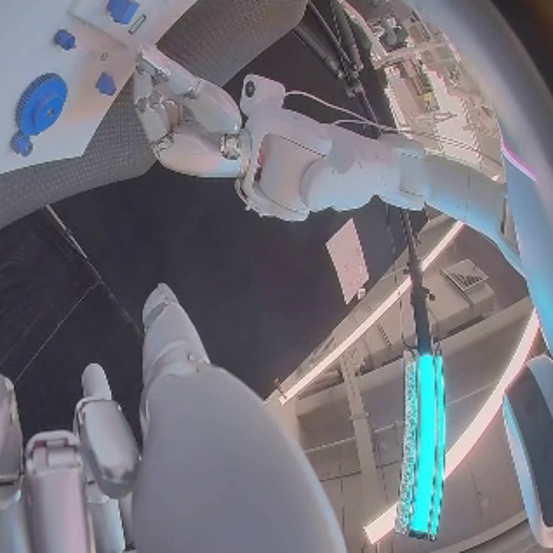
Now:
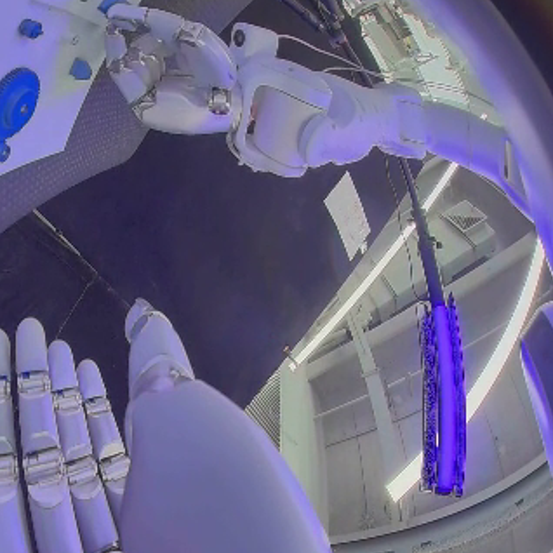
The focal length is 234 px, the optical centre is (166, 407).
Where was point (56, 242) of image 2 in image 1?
[65, 241]
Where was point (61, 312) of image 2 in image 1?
[62, 308]
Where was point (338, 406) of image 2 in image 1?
[324, 445]
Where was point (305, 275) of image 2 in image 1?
[301, 312]
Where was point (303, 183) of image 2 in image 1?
[305, 227]
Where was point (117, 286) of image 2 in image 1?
[118, 293]
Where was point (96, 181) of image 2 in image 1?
[110, 190]
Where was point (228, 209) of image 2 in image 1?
[233, 238]
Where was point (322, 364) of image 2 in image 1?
[312, 402]
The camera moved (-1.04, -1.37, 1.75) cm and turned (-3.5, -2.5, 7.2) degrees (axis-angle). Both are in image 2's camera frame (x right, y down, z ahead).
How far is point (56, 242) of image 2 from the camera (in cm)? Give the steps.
Match in image 1: (65, 241)
Lens distortion: too large to triangulate
Depth by eye ≈ 78.4 cm
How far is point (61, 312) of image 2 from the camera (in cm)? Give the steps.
Match in image 1: (62, 308)
Lens distortion: too large to triangulate
Depth by eye ≈ 78.4 cm
